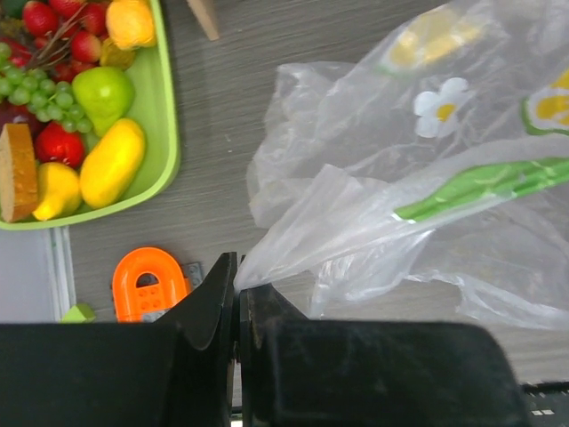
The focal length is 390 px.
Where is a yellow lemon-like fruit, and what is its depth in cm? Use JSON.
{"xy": [131, 27], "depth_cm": 43.5}
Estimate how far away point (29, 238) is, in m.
0.563
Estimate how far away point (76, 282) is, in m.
0.525
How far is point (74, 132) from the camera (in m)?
0.492
